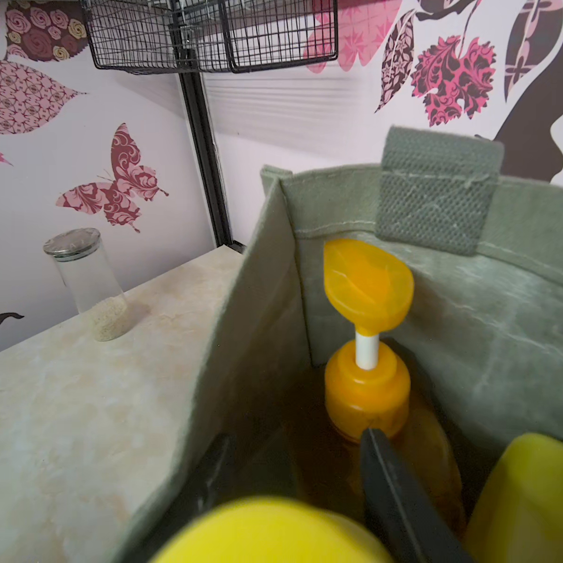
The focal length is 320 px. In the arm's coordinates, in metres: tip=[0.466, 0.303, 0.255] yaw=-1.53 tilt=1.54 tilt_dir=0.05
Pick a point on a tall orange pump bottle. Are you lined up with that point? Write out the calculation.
Tall orange pump bottle: at (366, 390)
Spot straight below the gripper: below the picture
Offset right in the picture ≈ 0.025 m
Offset up in the picture ≈ 0.030 m
Picture right, in the arm's axes = (cos(yaw), sin(yaw)) = (cos(-1.53), sin(-1.53)) = (0.041, -0.999)
Picture up, in the arm's axes = (-sin(yaw), cos(yaw)) = (0.999, 0.041)
Move = offset right × picture right + offset up × picture up = 0.025 × (0.041, -0.999) + 0.030 × (0.999, 0.041) = (0.031, -0.024) m
Target = tip + move = (0.466, 0.303) + (0.031, -0.024) = (0.497, 0.279) m
Length of the move = √(0.031² + (-0.024)²) = 0.039 m
Lined up (within 0.02 m)? 0.039 ≥ 0.02, so no
